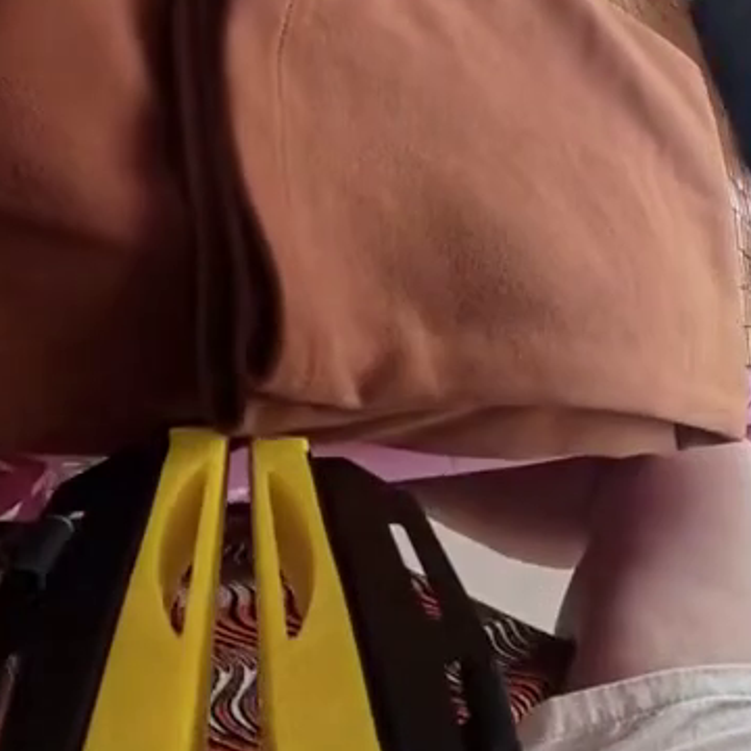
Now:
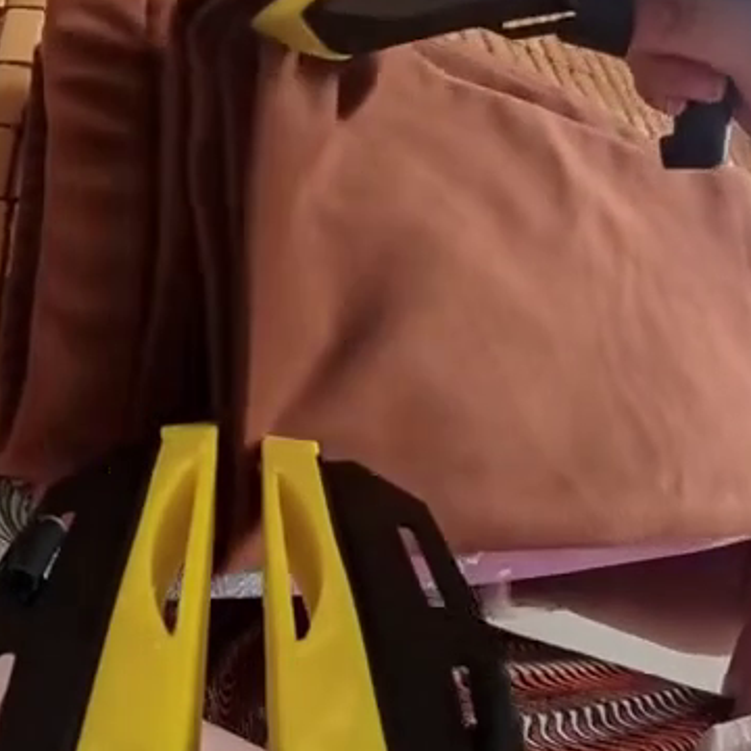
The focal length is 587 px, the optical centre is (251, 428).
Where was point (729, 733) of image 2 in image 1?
[570, 709]
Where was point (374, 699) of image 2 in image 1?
on the gripper
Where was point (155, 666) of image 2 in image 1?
moved
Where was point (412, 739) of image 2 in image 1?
on the gripper
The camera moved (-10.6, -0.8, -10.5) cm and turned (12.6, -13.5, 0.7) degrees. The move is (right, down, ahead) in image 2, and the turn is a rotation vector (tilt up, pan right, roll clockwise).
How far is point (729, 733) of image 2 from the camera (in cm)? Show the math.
Match in image 1: (570, 709)
Lens distortion: too large to triangulate
Depth ≈ 30.6 cm
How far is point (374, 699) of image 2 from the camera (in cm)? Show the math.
Match in image 1: it moves with the camera, so can't triangulate
Depth ≈ 7.0 cm
